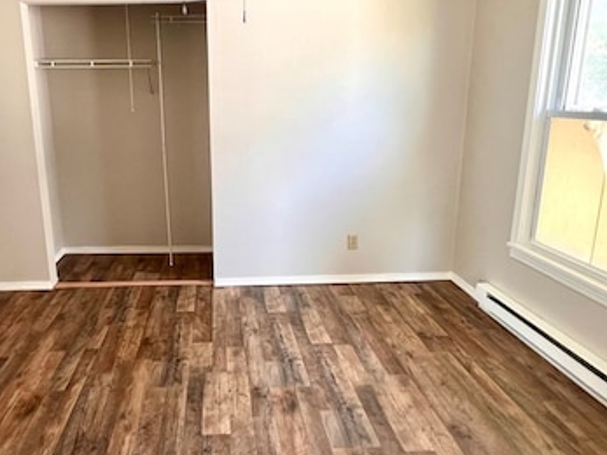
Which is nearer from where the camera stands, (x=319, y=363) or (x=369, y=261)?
(x=319, y=363)

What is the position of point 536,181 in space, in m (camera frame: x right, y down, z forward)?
(1.31, -0.29, 2.91)

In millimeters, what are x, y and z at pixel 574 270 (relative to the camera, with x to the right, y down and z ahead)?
(1363, 205, 2661)

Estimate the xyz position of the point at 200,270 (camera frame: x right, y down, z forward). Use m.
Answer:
(-0.93, 0.36, 3.77)

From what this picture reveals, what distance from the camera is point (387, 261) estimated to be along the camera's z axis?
3690 millimetres

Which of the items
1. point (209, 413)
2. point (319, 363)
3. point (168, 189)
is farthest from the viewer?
point (168, 189)

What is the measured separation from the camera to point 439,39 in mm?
3291

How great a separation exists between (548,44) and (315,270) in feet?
6.74

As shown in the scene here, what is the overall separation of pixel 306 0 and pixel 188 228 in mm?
2255

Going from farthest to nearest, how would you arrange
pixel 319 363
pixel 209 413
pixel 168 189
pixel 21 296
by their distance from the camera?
pixel 168 189 → pixel 21 296 → pixel 319 363 → pixel 209 413

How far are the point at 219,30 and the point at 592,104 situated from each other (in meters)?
2.19

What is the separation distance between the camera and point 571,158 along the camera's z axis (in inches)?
107

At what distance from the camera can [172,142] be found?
391 cm

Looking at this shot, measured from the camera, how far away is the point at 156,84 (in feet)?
12.2

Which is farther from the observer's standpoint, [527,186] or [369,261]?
[369,261]

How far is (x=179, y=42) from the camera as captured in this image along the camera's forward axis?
3675 mm

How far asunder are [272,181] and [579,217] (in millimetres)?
1823

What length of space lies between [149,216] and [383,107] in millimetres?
2308

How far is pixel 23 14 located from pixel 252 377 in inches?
109

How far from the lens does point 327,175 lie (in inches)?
134

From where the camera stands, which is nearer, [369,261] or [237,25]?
[237,25]

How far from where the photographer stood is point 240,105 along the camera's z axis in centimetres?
310

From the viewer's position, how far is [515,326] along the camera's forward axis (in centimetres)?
298
